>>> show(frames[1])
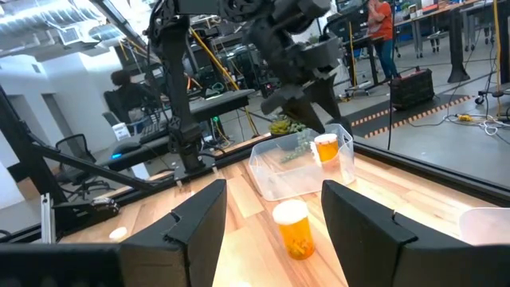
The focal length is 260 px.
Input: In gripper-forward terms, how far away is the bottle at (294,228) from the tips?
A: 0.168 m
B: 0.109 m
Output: A
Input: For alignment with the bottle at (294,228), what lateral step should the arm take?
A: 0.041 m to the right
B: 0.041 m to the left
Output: A
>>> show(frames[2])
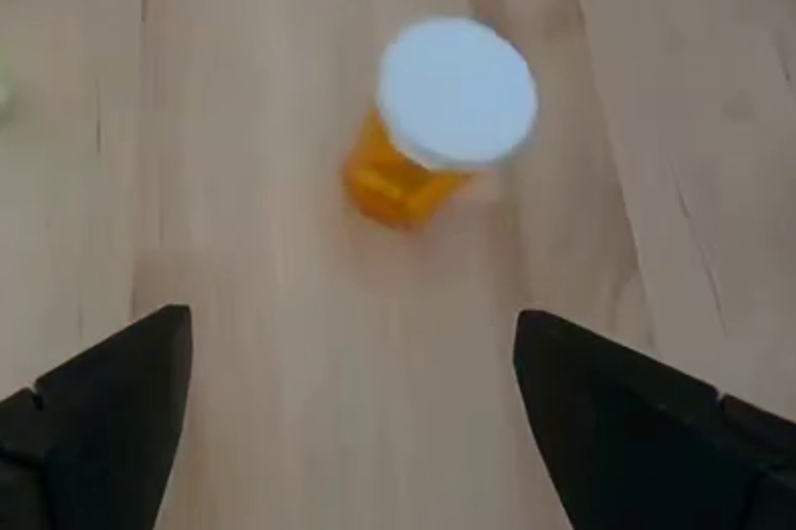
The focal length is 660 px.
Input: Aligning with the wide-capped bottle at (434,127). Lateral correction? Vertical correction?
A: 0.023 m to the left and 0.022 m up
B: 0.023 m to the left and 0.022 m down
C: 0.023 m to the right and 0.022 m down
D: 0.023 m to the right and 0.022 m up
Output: D
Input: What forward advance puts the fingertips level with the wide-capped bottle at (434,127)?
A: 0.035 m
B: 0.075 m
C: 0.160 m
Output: B
